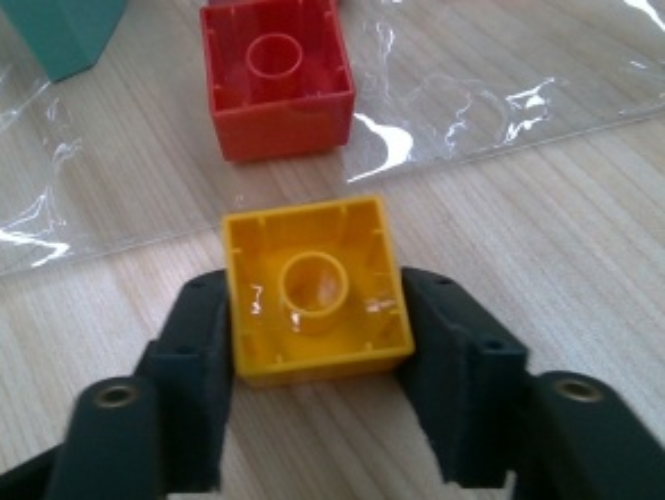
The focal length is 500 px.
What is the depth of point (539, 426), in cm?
6.3
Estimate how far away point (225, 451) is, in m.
0.10
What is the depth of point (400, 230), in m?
0.12
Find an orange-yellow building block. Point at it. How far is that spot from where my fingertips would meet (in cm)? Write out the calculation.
Where the fingertips would meet: at (312, 301), depth: about 11.2 cm
Orange-yellow building block: at (318, 314), depth: about 8.2 cm
Forward = object depth - fingertip depth = 8.2 - 11.2 = -3.0 cm
Right of the fingertips: about -0.1 cm
Down from the fingertips: about 0.0 cm
Total distance = sqrt(forward^2 + right^2 + down^2) = sqrt((-3.0)^2 + (-0.1)^2 + 0.0^2) = 3.0 cm
